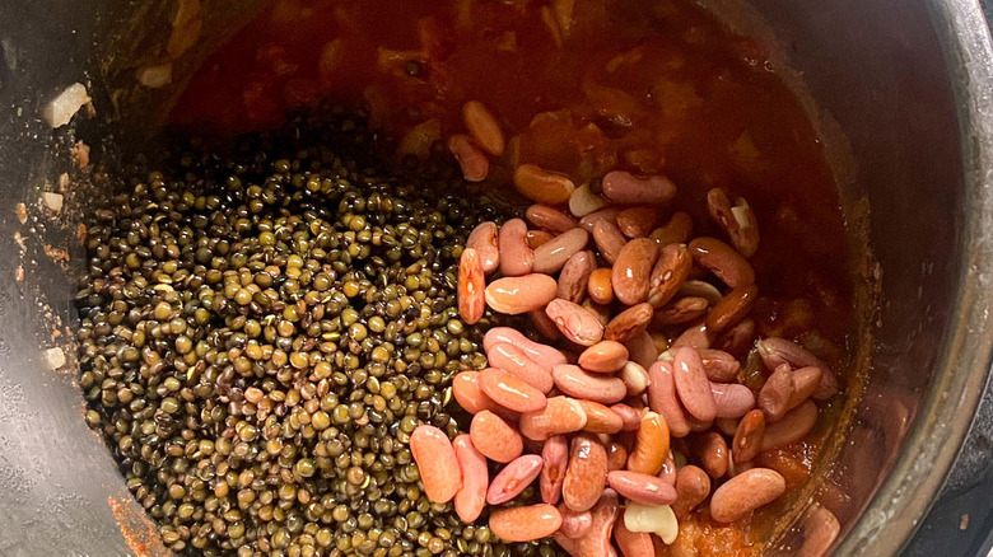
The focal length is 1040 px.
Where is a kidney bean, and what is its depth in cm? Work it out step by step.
Position in the image: (470, 480)
Opposite edges: (467, 435), (472, 522)
Size in the image = √((472 - 467)² + (522 - 435)²) = 87 px
Actual size ≈ 1.7 cm
Depth = focal length · actual size / size in the image = 1040 · 1.7 / 87 = 20.3 cm
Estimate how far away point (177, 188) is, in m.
0.22
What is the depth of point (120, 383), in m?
0.20
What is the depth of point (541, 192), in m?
0.23
